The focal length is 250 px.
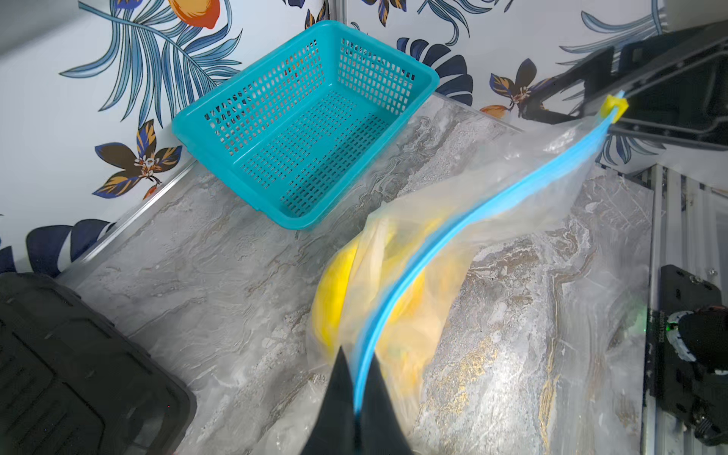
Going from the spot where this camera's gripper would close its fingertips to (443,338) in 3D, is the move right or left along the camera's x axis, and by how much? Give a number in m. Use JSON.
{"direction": "right", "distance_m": 0.113}

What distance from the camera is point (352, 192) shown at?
439 mm

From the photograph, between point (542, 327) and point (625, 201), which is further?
point (625, 201)

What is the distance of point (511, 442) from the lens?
0.964 feet

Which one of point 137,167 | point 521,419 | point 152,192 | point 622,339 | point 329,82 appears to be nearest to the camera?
point 521,419

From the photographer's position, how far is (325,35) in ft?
1.606

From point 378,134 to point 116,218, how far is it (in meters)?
0.462

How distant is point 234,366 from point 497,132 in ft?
1.904

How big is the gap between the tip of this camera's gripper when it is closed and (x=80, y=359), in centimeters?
31.5

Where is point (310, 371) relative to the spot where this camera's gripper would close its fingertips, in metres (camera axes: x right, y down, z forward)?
(-0.060, 0.132, 0.222)

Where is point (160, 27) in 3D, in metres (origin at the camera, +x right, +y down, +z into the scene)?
(-0.270, -0.239, 0.346)

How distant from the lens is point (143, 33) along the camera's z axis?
1.093 ft

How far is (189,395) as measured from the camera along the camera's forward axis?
274 millimetres

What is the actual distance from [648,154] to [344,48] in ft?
2.040

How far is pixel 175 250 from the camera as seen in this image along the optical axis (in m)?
0.380

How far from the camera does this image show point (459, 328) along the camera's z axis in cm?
34.7

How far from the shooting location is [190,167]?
1.470 ft

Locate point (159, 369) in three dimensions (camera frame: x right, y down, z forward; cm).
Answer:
(-21.9, 15.9, 28.0)

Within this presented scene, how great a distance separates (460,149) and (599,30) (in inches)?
10.27

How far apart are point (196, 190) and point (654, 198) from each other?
80.5 cm

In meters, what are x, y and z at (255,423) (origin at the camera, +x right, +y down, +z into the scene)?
(-0.118, 0.225, 0.292)

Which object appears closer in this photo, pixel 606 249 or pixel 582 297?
pixel 582 297

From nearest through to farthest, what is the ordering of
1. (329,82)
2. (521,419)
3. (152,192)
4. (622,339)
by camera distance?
(521,419)
(622,339)
(152,192)
(329,82)

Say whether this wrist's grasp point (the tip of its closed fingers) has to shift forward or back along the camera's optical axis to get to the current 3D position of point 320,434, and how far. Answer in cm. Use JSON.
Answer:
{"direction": "back", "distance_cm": 3.7}

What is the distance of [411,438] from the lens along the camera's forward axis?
0.957 ft

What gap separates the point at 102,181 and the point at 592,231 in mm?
764

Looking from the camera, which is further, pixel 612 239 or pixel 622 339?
pixel 612 239
